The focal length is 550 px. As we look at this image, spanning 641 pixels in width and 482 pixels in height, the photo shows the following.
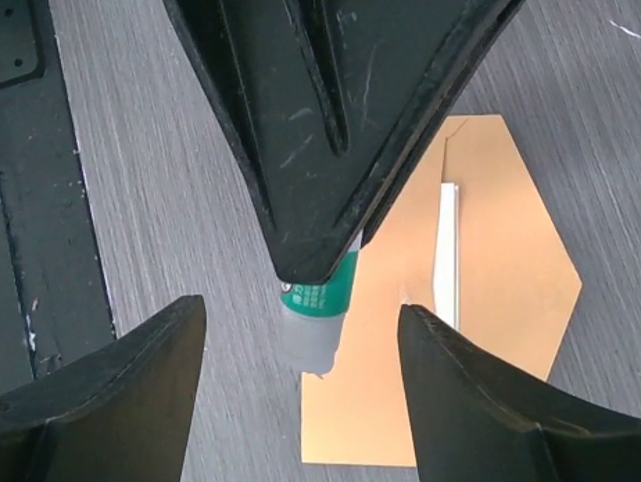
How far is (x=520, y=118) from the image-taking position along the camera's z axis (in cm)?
35.0

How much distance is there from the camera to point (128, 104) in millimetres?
378

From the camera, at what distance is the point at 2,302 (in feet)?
1.199

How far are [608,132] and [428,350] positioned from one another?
294 mm

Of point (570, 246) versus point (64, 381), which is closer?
point (64, 381)

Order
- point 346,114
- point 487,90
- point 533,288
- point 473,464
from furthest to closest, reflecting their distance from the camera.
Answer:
point 487,90 → point 533,288 → point 346,114 → point 473,464

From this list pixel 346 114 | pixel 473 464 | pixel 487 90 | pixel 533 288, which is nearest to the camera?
pixel 473 464

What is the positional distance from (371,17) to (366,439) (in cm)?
28.3

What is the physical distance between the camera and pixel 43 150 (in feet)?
1.243

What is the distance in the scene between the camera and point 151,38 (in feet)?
1.256

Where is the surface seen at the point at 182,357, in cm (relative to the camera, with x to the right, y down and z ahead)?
(-3.2, 2.7, 12.5)

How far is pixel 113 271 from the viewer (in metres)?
0.364

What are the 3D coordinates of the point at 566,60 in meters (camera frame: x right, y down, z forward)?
(0.158, -0.116, 0.352)

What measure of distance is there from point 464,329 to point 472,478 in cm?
26.1

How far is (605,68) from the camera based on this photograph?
1.144 feet

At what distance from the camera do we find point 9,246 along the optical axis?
0.370m

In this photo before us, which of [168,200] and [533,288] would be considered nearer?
[533,288]

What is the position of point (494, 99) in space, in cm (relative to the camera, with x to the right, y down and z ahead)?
(11.2, -9.1, 35.3)

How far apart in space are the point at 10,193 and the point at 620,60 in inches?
16.47

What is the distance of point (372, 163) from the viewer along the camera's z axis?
0.112m

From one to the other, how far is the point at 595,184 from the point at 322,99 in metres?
0.288

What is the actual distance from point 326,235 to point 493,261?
0.788ft
